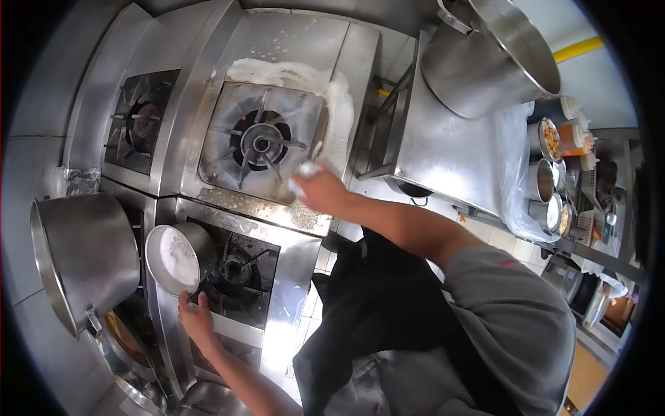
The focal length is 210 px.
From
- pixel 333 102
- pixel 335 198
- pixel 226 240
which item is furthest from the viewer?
pixel 226 240

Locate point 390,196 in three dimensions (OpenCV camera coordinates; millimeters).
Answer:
(378, -102, 1194)

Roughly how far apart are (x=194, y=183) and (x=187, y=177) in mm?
34

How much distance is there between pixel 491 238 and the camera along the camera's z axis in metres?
1.13

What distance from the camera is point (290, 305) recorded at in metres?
0.58

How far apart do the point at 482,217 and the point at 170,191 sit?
1.32m

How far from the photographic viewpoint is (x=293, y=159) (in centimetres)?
53.0

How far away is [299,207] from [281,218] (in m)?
0.05

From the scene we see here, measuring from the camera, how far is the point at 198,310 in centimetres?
38.3

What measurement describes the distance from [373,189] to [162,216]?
105.1cm

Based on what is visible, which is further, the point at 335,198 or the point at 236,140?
the point at 236,140

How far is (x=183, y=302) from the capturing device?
0.40m

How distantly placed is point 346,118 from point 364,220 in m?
0.27

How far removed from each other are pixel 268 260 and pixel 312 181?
25.9 cm

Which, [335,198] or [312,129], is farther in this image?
[312,129]

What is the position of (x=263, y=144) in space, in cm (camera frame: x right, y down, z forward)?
(-18.5, -21.0, 60.2)

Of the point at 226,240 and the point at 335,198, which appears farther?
the point at 226,240

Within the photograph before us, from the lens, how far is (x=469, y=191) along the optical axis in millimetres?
424

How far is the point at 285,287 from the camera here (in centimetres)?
57.2

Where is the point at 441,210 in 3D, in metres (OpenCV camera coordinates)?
(0.754, -0.024, 1.233)

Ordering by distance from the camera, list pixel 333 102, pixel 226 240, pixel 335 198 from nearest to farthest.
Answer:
pixel 335 198 < pixel 333 102 < pixel 226 240

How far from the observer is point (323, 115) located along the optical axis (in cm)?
50.5

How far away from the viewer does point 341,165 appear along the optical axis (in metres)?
0.52
